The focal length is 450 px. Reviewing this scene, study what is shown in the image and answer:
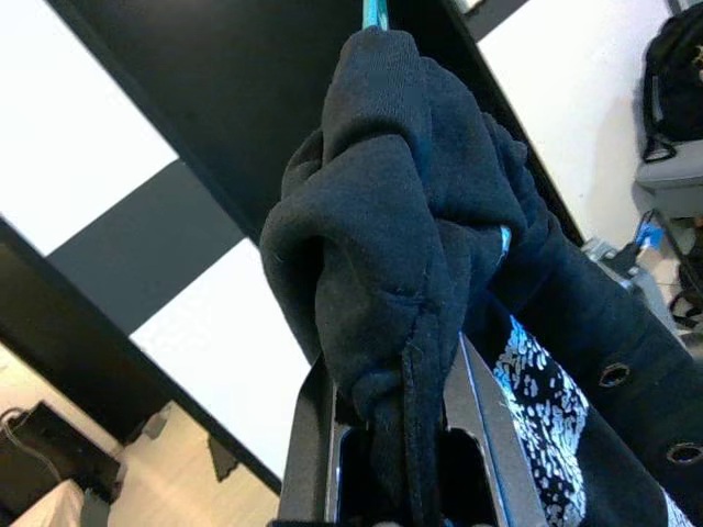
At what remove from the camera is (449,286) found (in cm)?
7.3

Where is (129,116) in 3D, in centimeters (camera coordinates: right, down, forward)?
(-47.0, -30.5, 93.2)

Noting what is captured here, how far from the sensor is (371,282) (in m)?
0.07

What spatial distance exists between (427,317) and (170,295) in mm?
992

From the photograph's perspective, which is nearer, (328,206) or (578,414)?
(328,206)

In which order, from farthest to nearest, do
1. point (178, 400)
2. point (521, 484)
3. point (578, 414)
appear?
1. point (178, 400)
2. point (578, 414)
3. point (521, 484)

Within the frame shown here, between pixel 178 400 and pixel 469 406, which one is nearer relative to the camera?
pixel 469 406

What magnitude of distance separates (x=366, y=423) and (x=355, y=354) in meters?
0.01

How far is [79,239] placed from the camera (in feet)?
3.00

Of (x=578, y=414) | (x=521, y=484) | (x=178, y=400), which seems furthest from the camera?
(x=178, y=400)

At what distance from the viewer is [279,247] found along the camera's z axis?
0.08 metres

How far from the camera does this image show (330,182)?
2.86 inches

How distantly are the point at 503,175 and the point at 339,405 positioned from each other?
0.08 metres

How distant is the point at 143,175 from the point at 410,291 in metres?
1.01

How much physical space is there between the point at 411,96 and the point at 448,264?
3.8cm

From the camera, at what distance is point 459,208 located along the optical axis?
0.353 feet

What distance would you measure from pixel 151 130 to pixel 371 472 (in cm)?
102.9

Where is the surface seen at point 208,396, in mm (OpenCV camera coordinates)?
(-329, 304, 1010)

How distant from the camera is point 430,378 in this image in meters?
0.07

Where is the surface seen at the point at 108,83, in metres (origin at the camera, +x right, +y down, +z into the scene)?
(-0.505, -0.368, 0.917)

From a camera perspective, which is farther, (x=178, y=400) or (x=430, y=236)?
(x=178, y=400)

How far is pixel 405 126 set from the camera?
90mm

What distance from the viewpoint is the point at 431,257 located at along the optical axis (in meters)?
0.07
